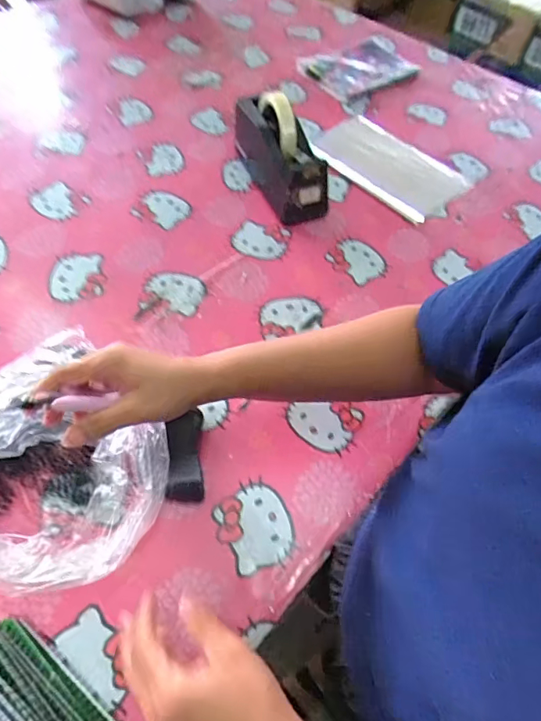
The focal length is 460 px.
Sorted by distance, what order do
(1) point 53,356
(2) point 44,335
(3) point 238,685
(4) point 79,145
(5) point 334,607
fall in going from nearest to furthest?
(3) point 238,685
(5) point 334,607
(1) point 53,356
(2) point 44,335
(4) point 79,145

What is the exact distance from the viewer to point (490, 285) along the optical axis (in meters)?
0.318

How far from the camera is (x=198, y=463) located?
0.489 meters

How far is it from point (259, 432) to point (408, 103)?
2.409ft

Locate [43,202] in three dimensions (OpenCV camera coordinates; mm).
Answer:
(-340, -236, 690)

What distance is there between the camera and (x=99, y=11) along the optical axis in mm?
1005

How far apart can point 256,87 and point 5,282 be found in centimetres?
60.7

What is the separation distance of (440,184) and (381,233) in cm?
20.7

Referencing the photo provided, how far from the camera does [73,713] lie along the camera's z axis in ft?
1.133

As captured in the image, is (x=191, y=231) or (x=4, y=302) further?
(x=191, y=231)

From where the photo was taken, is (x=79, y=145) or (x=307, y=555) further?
(x=79, y=145)

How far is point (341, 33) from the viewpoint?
1061mm

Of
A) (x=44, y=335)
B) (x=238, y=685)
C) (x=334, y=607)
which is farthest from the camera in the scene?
(x=44, y=335)

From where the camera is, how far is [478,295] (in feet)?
1.070

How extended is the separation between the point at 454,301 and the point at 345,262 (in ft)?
1.052

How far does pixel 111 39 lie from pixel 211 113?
1.142 feet

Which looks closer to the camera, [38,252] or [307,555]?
[307,555]

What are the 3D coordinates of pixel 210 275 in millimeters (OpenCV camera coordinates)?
(-82, -116, 630)

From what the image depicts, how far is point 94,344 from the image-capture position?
554mm

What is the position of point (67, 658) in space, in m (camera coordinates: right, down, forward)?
(-0.173, 0.254, 0.393)

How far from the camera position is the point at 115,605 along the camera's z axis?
16.52 inches

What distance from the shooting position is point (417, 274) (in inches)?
26.06

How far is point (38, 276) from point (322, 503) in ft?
1.523
